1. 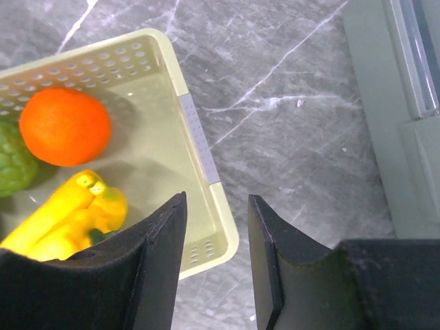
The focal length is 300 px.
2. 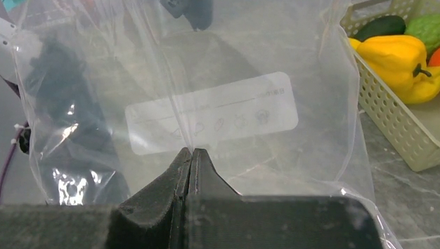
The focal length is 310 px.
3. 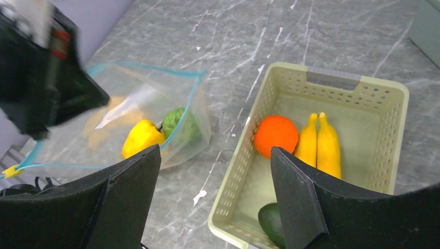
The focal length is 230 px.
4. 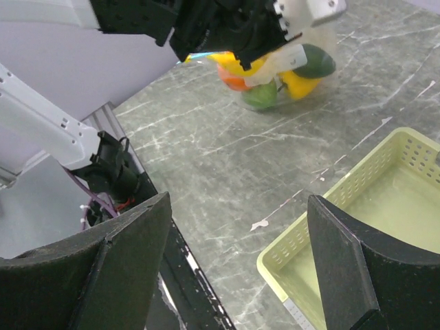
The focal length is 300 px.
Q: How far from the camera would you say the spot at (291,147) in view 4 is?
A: Approximately 0.557 meters.
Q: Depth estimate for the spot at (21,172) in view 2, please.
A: Approximately 0.481 meters.
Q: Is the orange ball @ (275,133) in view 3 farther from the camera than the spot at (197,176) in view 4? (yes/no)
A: No.
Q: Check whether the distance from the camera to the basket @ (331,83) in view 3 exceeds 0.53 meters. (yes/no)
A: No.
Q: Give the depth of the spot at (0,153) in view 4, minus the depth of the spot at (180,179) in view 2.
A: 0.655 meters.
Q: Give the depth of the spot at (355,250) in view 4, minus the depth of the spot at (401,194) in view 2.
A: -0.337 meters.
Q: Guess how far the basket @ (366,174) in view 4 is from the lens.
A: Approximately 0.429 meters.
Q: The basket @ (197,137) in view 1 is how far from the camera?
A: Approximately 0.254 meters.
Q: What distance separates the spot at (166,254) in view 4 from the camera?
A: Approximately 0.537 meters.
